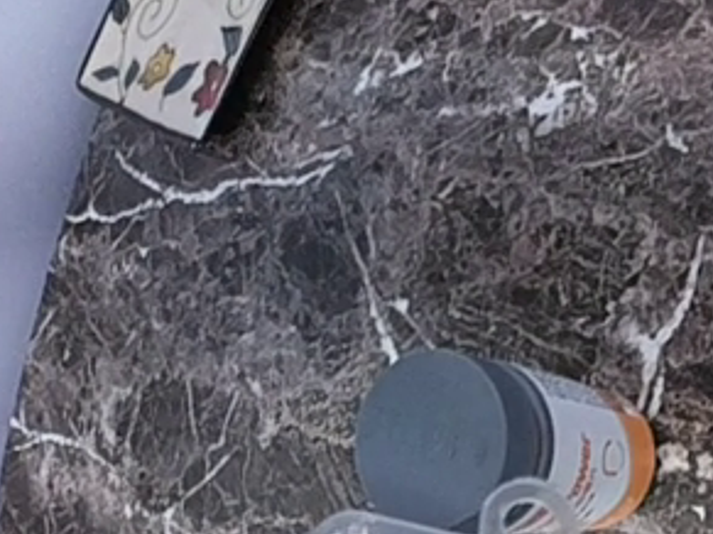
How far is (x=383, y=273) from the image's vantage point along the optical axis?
391 mm

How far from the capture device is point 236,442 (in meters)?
0.432

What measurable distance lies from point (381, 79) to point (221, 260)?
0.137 m

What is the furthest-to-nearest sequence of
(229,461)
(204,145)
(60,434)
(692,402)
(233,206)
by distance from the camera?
1. (60,434)
2. (204,145)
3. (233,206)
4. (229,461)
5. (692,402)

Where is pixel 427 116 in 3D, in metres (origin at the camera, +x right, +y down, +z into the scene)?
(0.033, -0.072, 0.398)

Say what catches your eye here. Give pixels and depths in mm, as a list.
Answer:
- amber bottle [508,447]: 206 mm
- square plate [231,8]: 520 mm

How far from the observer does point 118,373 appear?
52.1 centimetres

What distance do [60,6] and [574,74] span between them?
1.515 feet

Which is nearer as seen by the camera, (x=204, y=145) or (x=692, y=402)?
(x=692, y=402)

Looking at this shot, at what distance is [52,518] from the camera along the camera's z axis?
1.783ft

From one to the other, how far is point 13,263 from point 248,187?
0.283 metres

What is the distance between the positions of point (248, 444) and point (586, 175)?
0.219 metres

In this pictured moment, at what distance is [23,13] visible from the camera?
2.027 feet

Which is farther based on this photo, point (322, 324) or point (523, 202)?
point (322, 324)

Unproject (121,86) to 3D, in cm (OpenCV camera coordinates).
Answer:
(-17.0, -12.8, 57.9)

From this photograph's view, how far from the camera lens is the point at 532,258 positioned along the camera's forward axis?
339mm

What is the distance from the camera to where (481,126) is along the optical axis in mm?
375

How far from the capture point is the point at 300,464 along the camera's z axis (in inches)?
15.72
